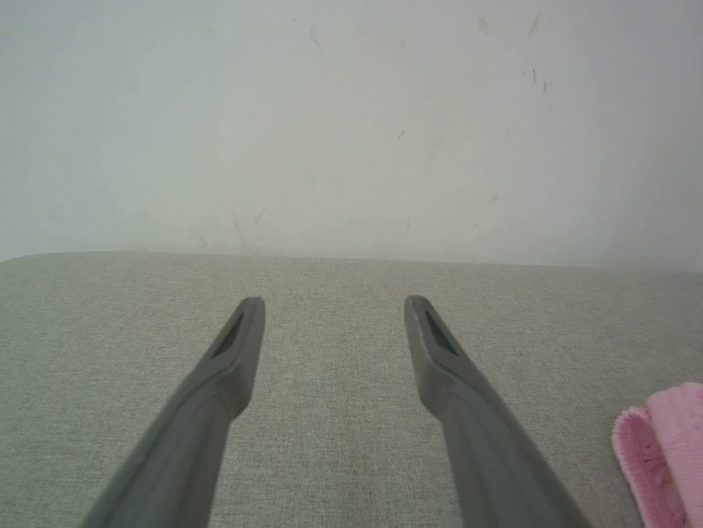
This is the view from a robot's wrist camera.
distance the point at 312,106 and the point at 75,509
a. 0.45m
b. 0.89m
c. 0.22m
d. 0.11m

a. 0.45m

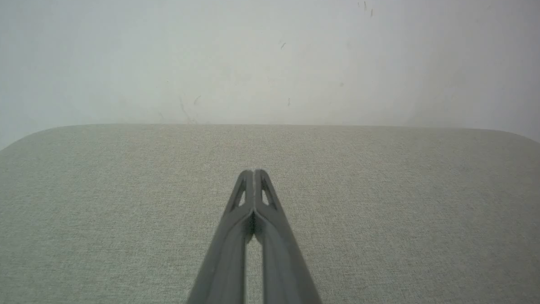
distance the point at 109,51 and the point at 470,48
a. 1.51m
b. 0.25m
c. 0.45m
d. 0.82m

d. 0.82m

